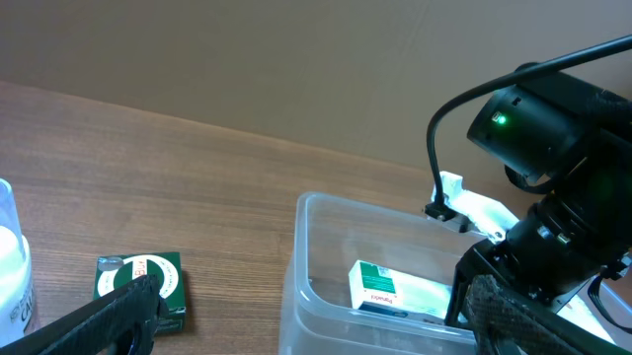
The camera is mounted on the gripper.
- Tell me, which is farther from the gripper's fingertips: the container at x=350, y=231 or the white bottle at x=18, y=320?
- the container
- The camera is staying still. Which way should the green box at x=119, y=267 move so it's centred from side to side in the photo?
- right
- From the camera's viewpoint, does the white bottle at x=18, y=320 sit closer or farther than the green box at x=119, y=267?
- closer
